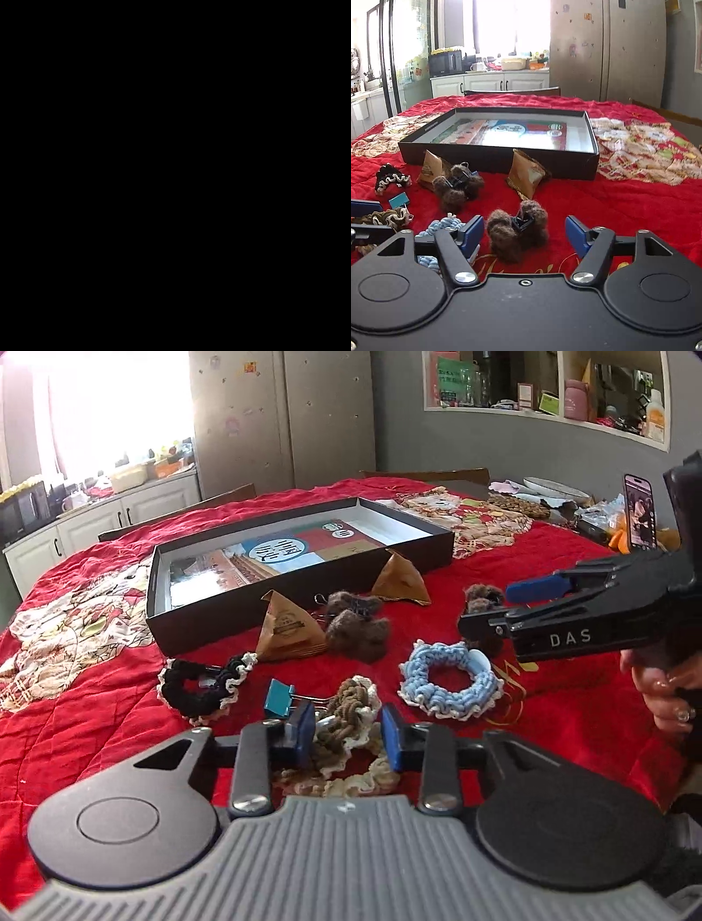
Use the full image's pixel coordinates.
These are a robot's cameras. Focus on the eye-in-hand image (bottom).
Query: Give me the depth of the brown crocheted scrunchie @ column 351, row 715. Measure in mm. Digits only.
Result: 143
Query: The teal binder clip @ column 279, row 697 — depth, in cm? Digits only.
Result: 20.1
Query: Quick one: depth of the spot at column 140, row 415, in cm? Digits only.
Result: 147.2
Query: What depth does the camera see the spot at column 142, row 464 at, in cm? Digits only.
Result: 148.1
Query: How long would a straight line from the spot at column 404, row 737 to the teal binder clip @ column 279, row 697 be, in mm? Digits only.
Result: 119
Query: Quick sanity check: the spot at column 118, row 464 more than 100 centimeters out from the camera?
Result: yes
